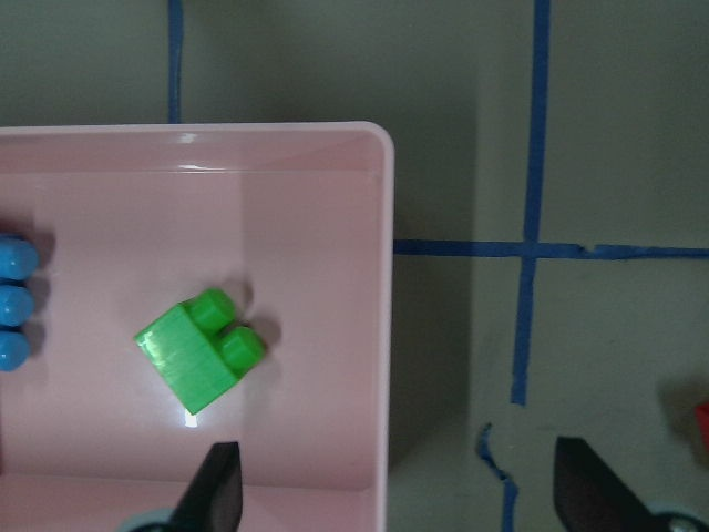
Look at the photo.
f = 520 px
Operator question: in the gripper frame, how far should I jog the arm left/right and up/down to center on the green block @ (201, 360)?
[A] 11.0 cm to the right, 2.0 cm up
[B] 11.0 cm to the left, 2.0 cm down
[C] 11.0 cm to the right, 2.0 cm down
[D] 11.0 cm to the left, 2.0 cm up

B

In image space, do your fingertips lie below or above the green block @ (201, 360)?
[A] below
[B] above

A

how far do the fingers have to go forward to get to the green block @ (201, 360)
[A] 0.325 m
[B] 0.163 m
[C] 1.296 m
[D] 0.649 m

B

